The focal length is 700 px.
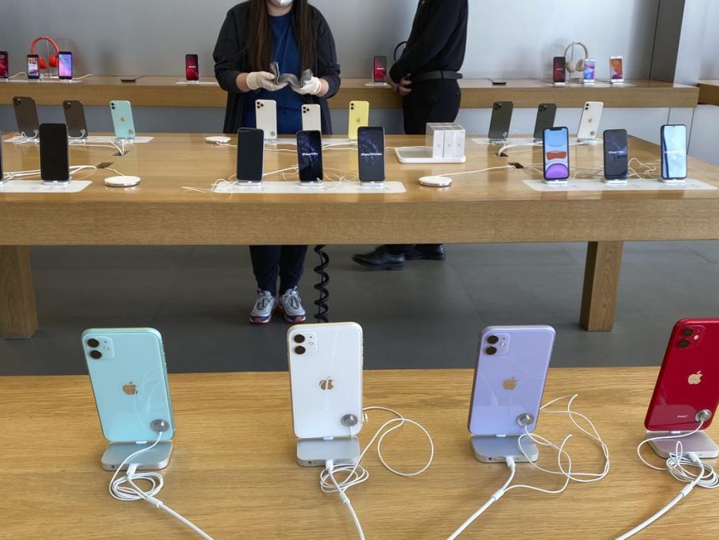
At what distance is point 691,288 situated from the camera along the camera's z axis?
3181 mm

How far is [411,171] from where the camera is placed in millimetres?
2099

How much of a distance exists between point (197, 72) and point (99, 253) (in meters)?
1.17

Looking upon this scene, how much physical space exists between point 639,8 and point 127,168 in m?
3.50

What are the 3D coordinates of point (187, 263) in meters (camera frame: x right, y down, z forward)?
(-0.85, -0.03, 3.43)

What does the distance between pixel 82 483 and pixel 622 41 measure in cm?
435

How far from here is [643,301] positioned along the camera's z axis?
119 inches

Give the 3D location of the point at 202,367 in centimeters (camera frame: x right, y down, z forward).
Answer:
(-53, 33, 237)

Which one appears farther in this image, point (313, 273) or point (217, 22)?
point (217, 22)

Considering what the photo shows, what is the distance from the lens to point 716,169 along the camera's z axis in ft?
7.15

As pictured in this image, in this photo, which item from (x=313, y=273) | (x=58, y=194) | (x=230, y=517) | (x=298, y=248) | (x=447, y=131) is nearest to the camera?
(x=230, y=517)

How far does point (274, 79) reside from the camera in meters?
2.36

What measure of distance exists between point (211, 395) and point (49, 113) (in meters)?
3.35

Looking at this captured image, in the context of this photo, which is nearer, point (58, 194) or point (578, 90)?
point (58, 194)

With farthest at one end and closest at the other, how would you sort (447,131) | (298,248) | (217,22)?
(217,22), (298,248), (447,131)

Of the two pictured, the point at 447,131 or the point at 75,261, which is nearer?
the point at 447,131

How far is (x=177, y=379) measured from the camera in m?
1.09

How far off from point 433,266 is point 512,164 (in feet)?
4.21

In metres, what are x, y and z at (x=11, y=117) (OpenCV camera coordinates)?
(-1.93, -0.85, 3.84)

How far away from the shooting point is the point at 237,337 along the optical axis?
8.51 ft

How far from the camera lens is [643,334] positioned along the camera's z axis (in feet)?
8.86

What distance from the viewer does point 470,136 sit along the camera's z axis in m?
2.84

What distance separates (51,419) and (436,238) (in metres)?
1.04
